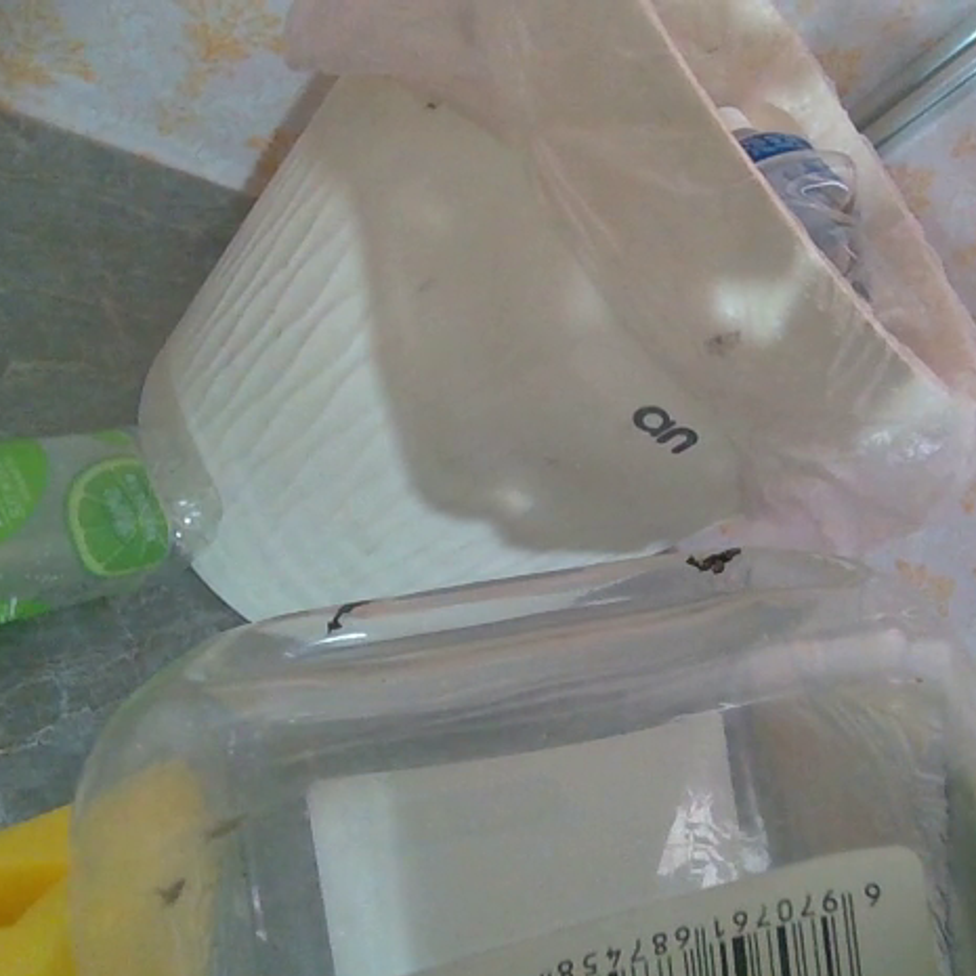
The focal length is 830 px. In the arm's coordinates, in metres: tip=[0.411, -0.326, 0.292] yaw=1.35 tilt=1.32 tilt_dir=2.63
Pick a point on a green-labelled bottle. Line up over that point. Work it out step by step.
Green-labelled bottle: pixel (43, 523)
Where the gripper would land: (587, 811)
Offset right in the picture ≈ -0.039 m
Offset up in the picture ≈ 0.143 m
Picture right, in the arm's axes = (cos(yaw), sin(yaw)) = (cos(1.35), sin(1.35)) = (0.219, 0.976)
Picture up, in the arm's axes = (-sin(yaw), cos(yaw)) = (-0.976, 0.219)
Move = offset right * picture right + offset up * picture up = -0.039 * (0.219, 0.976) + 0.143 * (-0.976, 0.219) = (-0.148, -0.007) m
Goal = tip + move = (0.411, -0.326) + (-0.148, -0.007) = (0.263, -0.333) m
Length of the move = sqrt((-0.148)^2 + (-0.007)^2) = 0.148 m
Already lined up (within 0.02 m)? 0.148 >= 0.02, so no
